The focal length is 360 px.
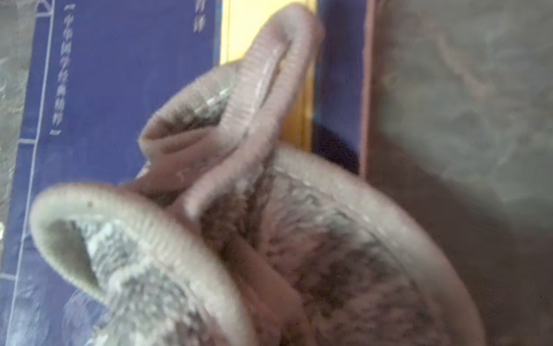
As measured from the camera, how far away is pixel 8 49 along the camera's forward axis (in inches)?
6.28

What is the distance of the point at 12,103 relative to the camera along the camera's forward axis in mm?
155

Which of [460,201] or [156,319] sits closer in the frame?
[156,319]

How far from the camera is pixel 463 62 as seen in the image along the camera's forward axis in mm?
103

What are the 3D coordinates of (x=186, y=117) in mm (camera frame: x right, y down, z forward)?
(-25, -14, 95)

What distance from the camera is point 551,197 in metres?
0.095

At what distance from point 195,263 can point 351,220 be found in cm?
3.7

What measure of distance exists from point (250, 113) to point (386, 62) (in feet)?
0.154

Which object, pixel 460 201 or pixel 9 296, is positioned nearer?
pixel 460 201

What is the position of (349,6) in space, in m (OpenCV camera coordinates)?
(0.019, -0.043, 0.101)

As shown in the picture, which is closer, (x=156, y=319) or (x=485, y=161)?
(x=156, y=319)

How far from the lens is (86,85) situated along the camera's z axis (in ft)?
0.428

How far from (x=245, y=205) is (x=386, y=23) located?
6.6cm

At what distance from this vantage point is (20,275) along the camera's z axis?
0.137 meters

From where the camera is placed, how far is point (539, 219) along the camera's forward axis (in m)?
0.095

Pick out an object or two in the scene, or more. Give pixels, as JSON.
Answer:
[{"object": "fuzzy grey cloth", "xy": [269, 284]}]

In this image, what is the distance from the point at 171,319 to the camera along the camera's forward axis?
6.6cm
